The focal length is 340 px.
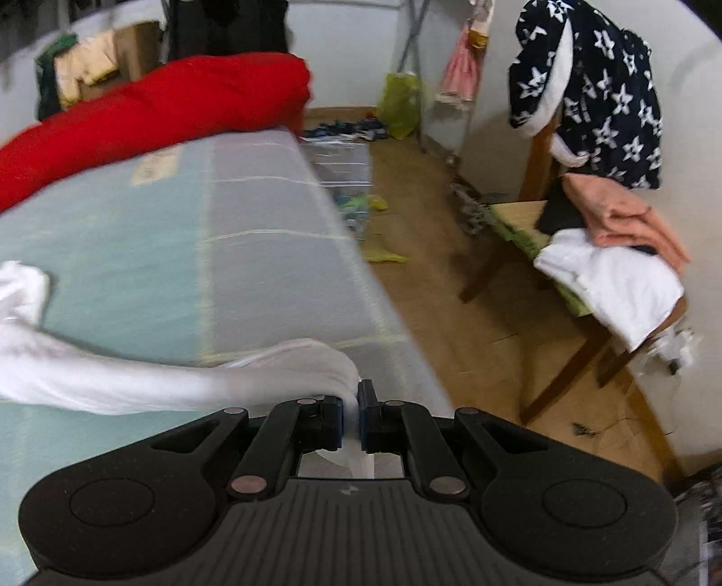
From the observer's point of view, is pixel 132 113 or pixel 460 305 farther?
pixel 460 305

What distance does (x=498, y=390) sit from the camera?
2.690 ft

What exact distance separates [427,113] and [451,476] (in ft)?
6.84

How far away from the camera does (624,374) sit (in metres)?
0.82

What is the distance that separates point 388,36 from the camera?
1.74 meters

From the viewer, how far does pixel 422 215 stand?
1317 mm

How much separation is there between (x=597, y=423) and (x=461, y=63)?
1.58 m

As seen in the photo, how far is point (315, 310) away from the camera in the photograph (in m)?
0.29

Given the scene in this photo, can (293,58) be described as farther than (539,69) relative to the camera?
Yes

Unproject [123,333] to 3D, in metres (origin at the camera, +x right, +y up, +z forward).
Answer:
(-0.199, -0.019, 0.246)

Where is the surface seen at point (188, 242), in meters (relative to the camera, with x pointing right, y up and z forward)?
(-0.175, 0.074, 0.330)

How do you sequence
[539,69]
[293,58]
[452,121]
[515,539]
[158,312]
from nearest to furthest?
1. [515,539]
2. [158,312]
3. [539,69]
4. [293,58]
5. [452,121]

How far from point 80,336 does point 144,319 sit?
0.07m

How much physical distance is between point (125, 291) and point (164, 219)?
12.5cm

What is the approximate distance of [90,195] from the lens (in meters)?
0.41

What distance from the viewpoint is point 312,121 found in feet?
6.26

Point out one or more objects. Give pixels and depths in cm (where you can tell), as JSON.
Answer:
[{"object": "wooden chair", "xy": [575, 369], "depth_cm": 53.6}, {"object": "navy star-patterned robe", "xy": [600, 81]}]

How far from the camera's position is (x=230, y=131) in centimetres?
56.0
